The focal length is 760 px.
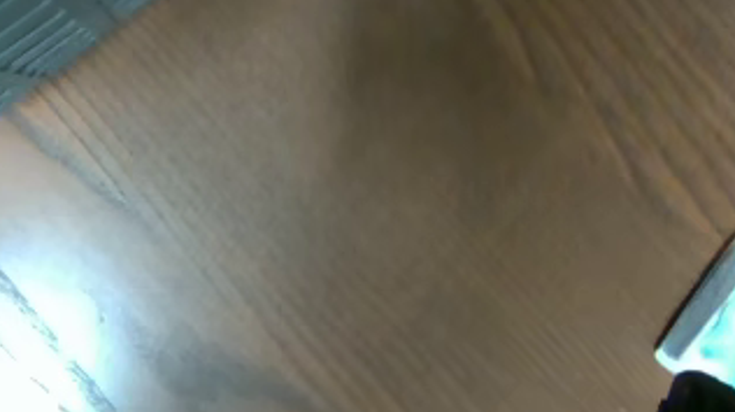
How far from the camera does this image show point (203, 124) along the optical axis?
0.344m

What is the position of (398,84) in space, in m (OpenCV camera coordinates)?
(0.014, -0.058, 0.361)

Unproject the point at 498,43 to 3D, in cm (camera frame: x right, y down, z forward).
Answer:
(6.3, -7.9, 37.0)

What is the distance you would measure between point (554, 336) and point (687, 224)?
8.7 centimetres

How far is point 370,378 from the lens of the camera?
1.204 ft

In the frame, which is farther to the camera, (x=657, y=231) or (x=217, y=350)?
(x=657, y=231)

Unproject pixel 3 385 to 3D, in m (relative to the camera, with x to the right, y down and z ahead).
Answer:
(-0.166, 0.082, 0.333)

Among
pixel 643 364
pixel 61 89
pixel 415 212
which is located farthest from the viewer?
pixel 643 364

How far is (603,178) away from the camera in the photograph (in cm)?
38.4

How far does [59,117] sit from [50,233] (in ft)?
0.175

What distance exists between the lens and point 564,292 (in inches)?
15.11

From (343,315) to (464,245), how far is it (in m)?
0.067

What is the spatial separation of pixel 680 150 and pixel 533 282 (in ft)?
0.327

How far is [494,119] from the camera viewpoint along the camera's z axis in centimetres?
37.2

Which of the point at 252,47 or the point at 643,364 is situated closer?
the point at 252,47

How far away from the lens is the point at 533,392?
38.4 cm

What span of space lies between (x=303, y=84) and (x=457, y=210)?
0.312 ft

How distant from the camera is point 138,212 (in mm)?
340

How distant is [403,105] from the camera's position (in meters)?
0.362

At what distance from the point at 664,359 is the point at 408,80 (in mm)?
183

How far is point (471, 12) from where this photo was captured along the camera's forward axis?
0.366 m

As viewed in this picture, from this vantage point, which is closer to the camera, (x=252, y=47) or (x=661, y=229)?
(x=252, y=47)

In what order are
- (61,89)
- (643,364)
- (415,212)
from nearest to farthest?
1. (61,89)
2. (415,212)
3. (643,364)
